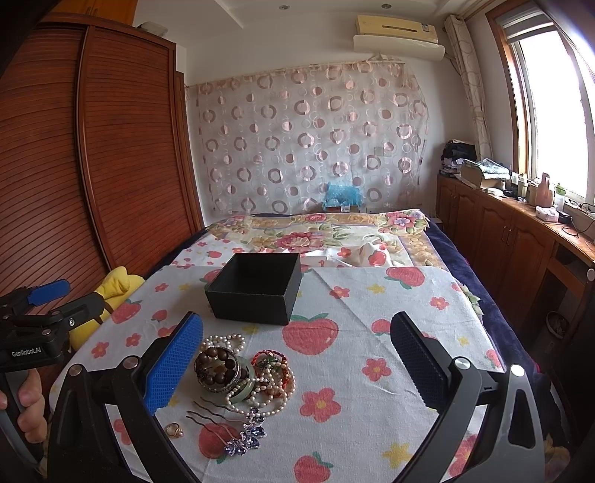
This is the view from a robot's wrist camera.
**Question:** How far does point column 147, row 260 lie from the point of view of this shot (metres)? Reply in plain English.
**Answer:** Point column 147, row 260 sits 0.994 metres from the camera.

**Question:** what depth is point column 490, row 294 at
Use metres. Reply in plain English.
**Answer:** The estimated depth of point column 490, row 294 from the camera is 1.103 metres.

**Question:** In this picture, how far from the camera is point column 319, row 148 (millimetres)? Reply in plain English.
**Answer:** Point column 319, row 148 appears at a camera distance of 1965 millimetres.

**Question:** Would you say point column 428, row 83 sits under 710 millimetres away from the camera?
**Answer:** Nope.

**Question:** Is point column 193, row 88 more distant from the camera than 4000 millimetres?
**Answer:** Nope.

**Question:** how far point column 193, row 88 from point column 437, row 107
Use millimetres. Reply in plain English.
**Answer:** The Euclidean distance from point column 193, row 88 to point column 437, row 107 measures 2451 millimetres.

